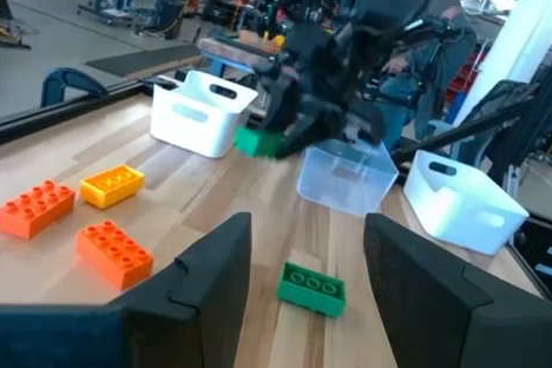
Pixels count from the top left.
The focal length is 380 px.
Is 50 cm more than the distance from the fingertips to the yellow-orange block @ <116, 184>? -> Yep.
How far to go forward till I'm level with the red-orange block @ <110, 250> in centimeters? -> 17.6 cm.
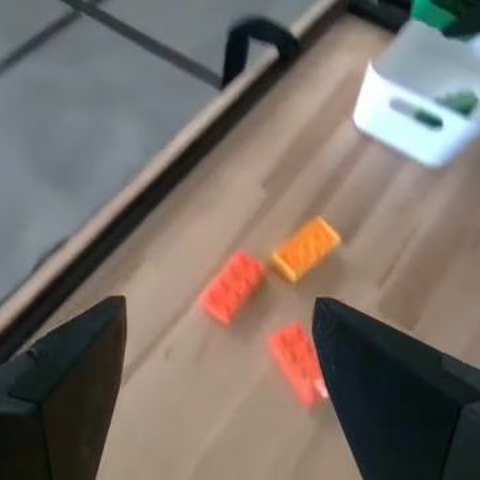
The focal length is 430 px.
Is 50 cm more than the distance from the fingertips to the red-orange block @ <290, 346>? -> Yep.
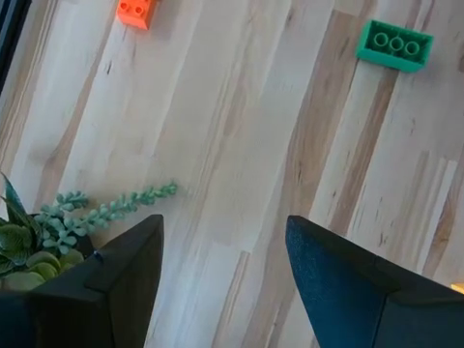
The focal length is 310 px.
Is 10 cm more than the distance from the fingertips to the small potted plant? -> Nope.
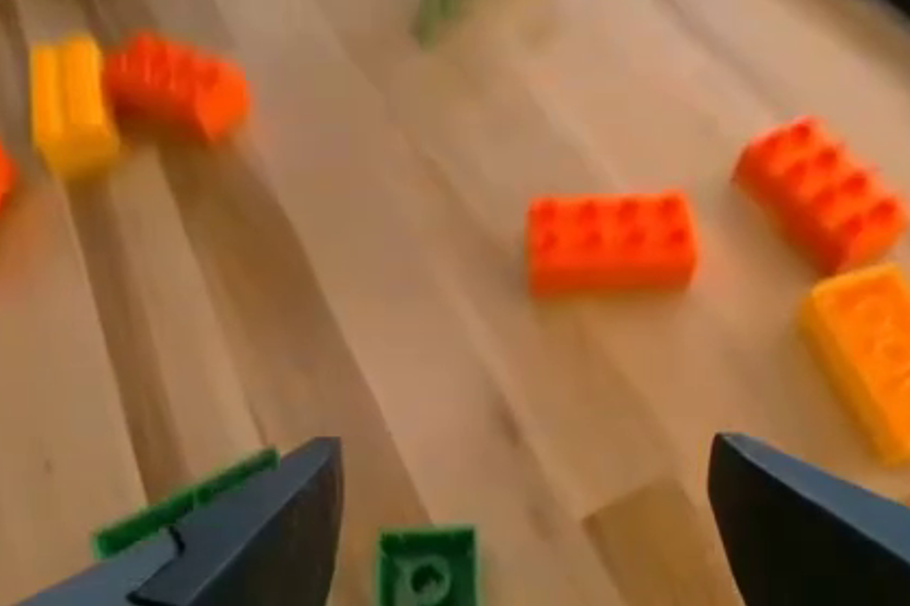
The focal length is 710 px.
Is 40 cm more than the distance from the fingertips to the red-orange block @ <607, 242>? -> Yep.
